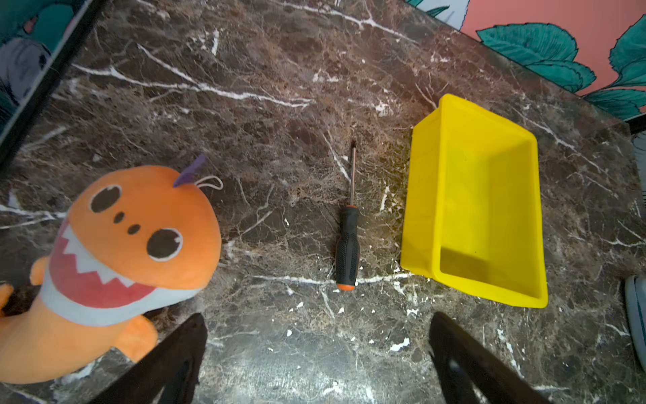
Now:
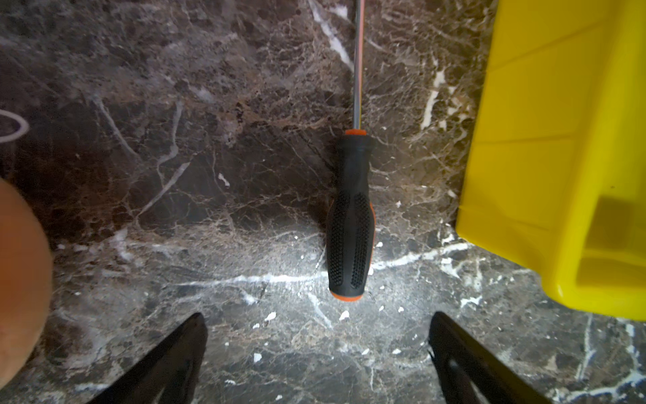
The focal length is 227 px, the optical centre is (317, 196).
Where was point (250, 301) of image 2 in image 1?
[290, 293]
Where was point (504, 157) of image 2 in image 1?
[415, 224]
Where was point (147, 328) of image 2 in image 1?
[230, 302]
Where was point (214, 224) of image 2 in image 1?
[278, 244]
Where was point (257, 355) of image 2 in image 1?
[289, 331]
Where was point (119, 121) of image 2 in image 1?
[244, 188]
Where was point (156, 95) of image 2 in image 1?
[263, 179]
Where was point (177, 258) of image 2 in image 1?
[256, 260]
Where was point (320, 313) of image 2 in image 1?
[328, 306]
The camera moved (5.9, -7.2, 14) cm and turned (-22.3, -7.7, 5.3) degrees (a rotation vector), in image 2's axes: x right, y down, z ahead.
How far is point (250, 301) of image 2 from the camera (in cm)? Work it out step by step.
In image 1: (290, 293)
Lens distortion: small, but non-square pixels can throw off triangulation
Estimated depth ≈ 16.0 cm
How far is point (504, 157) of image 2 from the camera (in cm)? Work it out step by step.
In image 1: (415, 224)
Lens distortion: small
Corrected for the turn = (415, 224) rotated by (22.3, 7.7, -5.3) degrees = (457, 121)
Disparity in x = 457 - 504 = -47 px
Pixels from centre = 457 - 317 = 140 px
Depth = (focal length * move right - pixels from centre * move ahead) / disparity = (227 * 5.9 - 140 * 14) / (-47) = (1339.3 - 1960) / (-47) = -620.7 / (-47) = 13.2 cm
